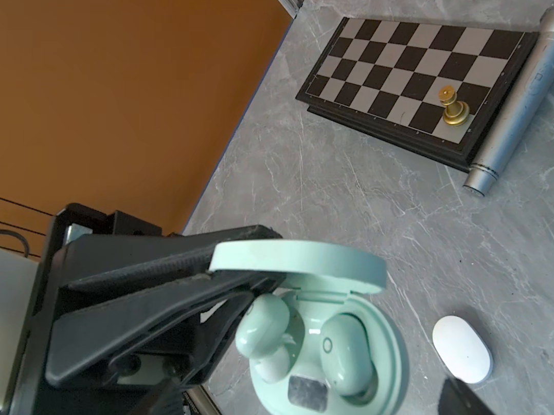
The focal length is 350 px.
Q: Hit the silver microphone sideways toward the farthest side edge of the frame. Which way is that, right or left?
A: left
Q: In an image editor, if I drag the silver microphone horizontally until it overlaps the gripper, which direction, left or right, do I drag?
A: left
